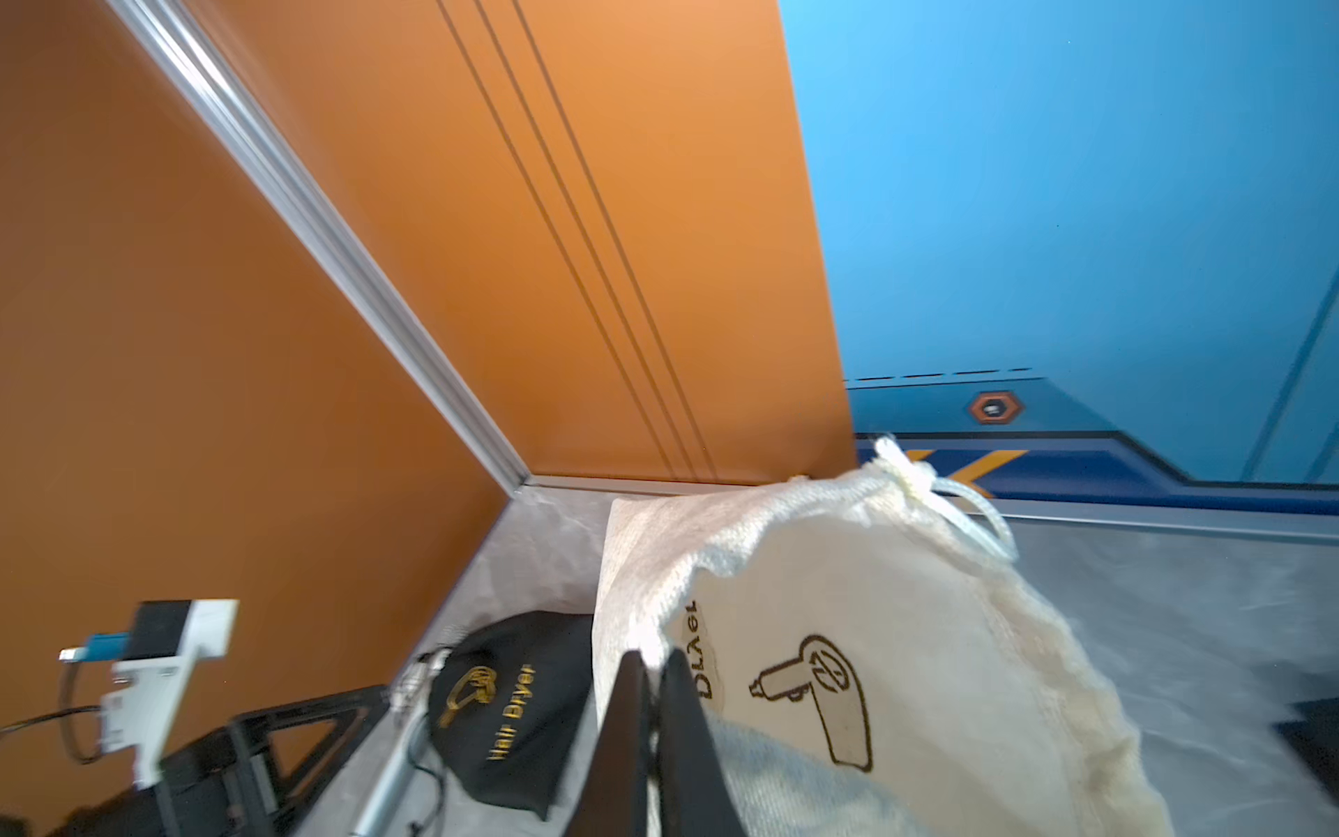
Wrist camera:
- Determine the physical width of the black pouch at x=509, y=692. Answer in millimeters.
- about 177mm
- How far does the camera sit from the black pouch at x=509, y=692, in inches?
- about 20in
